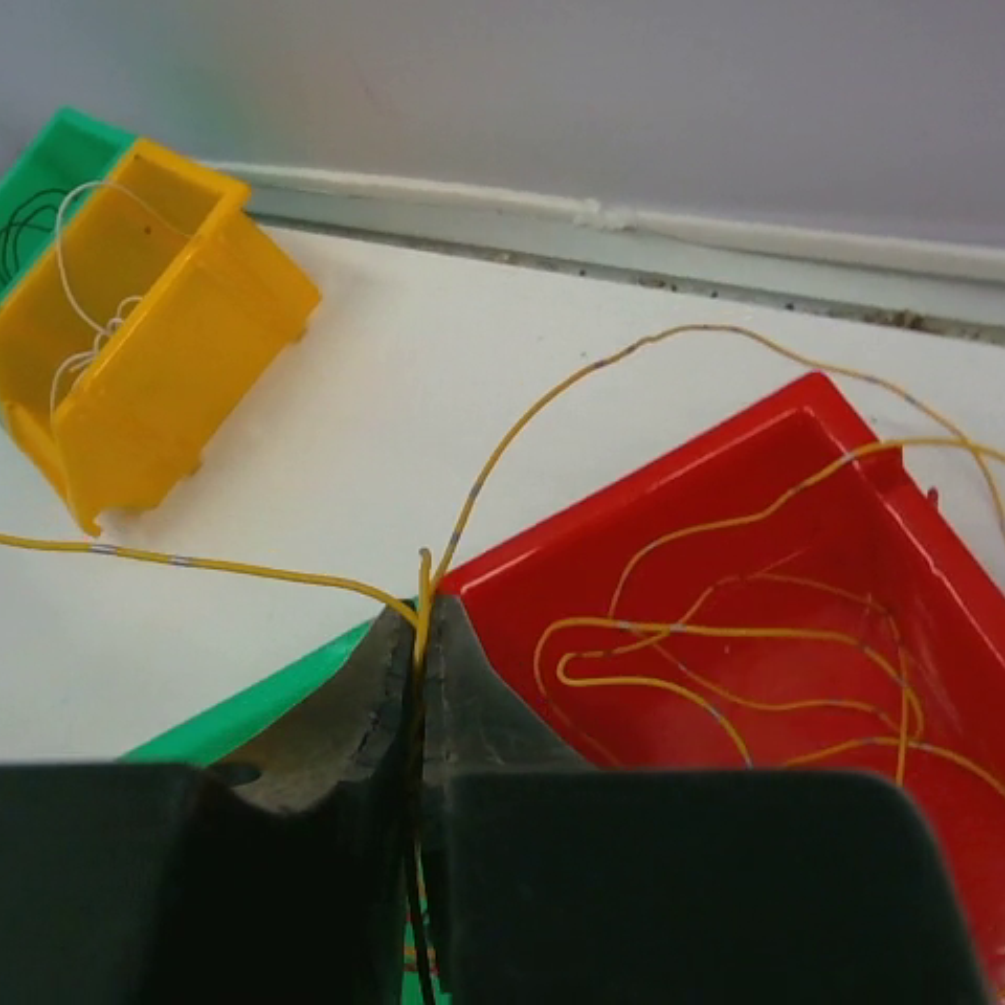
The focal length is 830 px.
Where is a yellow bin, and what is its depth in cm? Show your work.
Pixel: (166, 235)
Endpoints: (40, 257), (229, 410)
Apparent span = √((229 - 40)² + (410 - 257)²) = 243 px
True span ≈ 13.2 cm
Distance = focal length × true span / apparent span = 830 × 13.2 / 243 = 45.1 cm
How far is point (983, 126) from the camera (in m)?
0.255
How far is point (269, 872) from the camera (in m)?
0.043
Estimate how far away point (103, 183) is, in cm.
43.3
